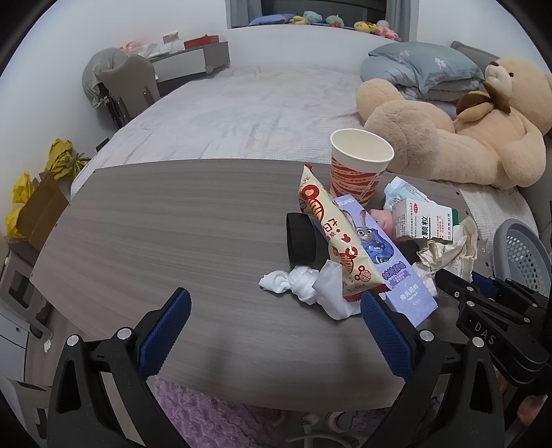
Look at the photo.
Question: Measure how far the tissue at pixel [304, 286] and the surface at [340, 351] are from each other. (Unit: cm) Roughly is fine.
Answer: 7 centimeters

Question: With the tissue at pixel [304, 286] as zero, what's the depth of the surface at [288, 70]? (Unit: cm) Roughly is fine.
Answer: 101 centimeters

Question: Tell me the distance from the camera to the surface at [293, 403]. (Unit: cm) Roughly is fine.
Answer: 13 centimeters

Question: Which is the more faraway one, the surface at [371, 296] or the surface at [340, 351]?
Answer: the surface at [340, 351]

Question: Depth-wise, how much farther is the surface at [267, 132] than the surface at [252, 347]? (Unit: cm) Roughly is fine.
Answer: 40 centimeters

Question: What's the 3D distance the surface at [288, 70] to the surface at [293, 403]? (Unit: cm) Roughly is fine.
Answer: 164 centimeters

